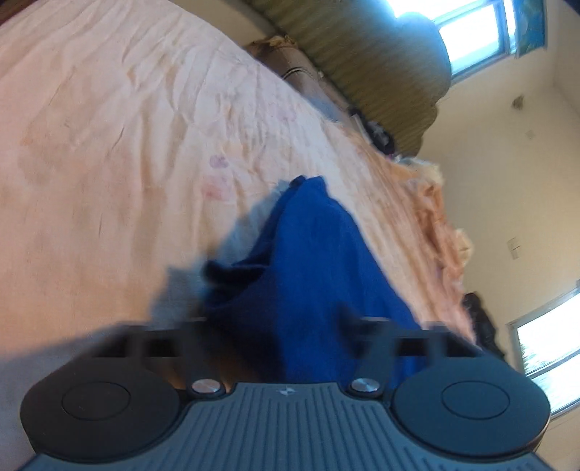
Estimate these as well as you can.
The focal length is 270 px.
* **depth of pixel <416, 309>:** 50.2 cm
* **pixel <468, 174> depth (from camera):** 200.1 cm
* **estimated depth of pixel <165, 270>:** 12.9 cm
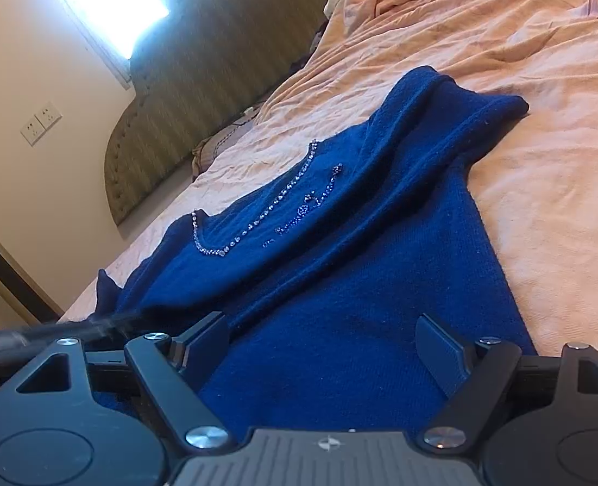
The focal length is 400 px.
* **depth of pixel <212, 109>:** 157.0 cm
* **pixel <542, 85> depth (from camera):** 20.4 cm
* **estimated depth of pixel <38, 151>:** 132.9 cm
